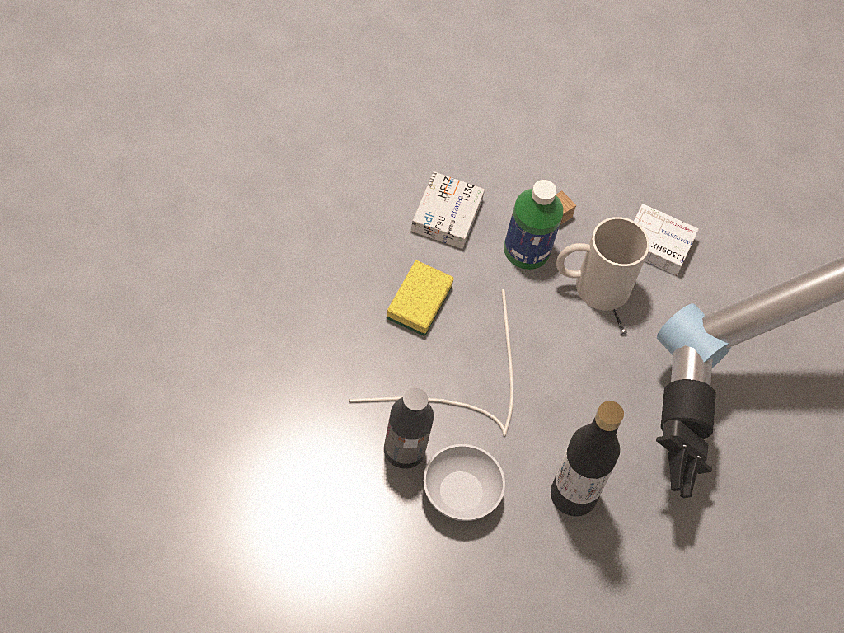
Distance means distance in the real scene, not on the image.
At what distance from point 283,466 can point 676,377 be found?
1.639ft

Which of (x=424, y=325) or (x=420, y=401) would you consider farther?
(x=424, y=325)

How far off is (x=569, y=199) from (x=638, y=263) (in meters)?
0.182

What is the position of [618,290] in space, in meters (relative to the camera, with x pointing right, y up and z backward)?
(0.257, 0.034, -2.185)

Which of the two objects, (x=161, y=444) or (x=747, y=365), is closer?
(x=161, y=444)

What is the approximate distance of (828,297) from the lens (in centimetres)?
204.8

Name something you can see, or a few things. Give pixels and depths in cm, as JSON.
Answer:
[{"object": "mug", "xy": [603, 274], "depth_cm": 215.8}, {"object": "sponge", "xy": [419, 297], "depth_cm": 218.1}]

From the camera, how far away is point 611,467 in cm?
196.6

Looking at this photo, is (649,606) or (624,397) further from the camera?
(624,397)

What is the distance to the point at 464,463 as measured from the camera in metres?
2.086

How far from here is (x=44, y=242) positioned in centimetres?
219.2

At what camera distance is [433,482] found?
6.781 feet

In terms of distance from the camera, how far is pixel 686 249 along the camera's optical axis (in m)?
2.259

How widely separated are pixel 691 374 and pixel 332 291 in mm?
483

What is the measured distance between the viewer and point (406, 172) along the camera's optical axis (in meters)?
2.306

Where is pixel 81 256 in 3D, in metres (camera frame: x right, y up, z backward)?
(-0.447, 0.078, -2.187)

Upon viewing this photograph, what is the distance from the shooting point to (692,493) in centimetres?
210.9

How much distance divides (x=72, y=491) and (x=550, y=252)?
701 mm
